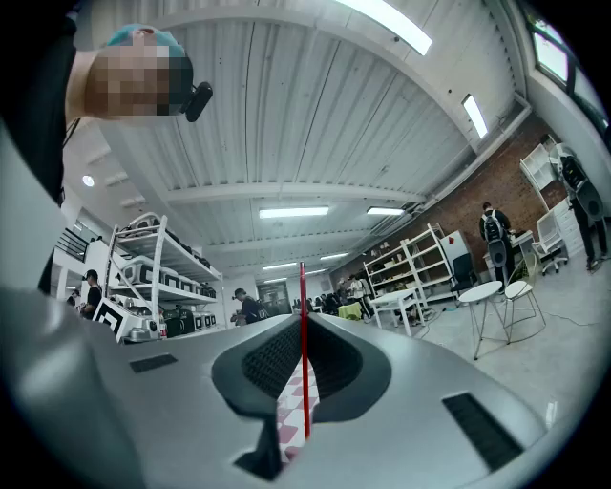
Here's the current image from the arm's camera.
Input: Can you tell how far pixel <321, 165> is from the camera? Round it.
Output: That's 2.01 m.
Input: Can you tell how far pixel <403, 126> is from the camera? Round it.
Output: That's 1.47 m.
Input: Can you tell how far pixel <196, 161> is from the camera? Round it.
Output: That's 1.42 m.
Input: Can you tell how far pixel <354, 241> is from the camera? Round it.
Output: That's 5.47 m.
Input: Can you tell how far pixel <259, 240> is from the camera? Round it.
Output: That's 3.80 m.
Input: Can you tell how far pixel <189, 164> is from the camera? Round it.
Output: That's 1.41 m.
